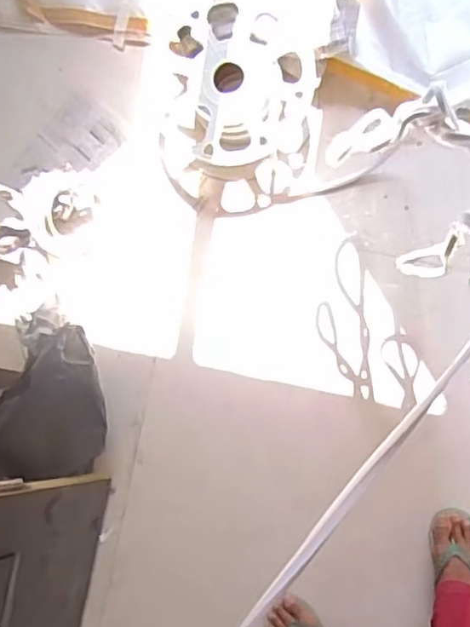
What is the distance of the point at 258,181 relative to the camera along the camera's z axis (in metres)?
1.210

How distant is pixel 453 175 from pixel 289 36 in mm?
389

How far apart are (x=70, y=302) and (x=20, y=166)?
304mm

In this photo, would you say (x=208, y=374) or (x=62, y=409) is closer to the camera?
(x=62, y=409)

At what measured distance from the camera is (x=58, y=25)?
1.316 meters

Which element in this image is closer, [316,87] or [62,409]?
[62,409]

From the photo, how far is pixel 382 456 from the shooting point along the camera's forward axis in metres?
0.511

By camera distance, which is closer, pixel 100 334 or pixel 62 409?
pixel 62 409

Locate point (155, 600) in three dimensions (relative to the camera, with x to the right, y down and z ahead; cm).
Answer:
(-16.0, 57.4, 119.9)

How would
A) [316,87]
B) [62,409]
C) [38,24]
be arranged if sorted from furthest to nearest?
[38,24]
[316,87]
[62,409]

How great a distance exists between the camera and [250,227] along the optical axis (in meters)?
1.219

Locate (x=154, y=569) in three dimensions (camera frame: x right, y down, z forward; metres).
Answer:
(-0.161, 0.511, 1.199)

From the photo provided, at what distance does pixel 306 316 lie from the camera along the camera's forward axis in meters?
1.189

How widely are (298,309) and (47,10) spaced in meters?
0.791

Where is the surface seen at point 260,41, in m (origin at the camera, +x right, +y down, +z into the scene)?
(0.049, -0.486, 1.151)

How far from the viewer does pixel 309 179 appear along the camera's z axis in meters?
1.216

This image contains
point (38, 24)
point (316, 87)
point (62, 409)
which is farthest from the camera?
point (38, 24)

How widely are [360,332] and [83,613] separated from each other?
796 millimetres

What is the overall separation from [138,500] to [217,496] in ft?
0.518

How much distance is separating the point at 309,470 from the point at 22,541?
0.526m

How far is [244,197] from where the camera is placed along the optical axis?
121.8 cm

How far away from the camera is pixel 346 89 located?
1.180 m

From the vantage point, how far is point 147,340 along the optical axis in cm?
122.6
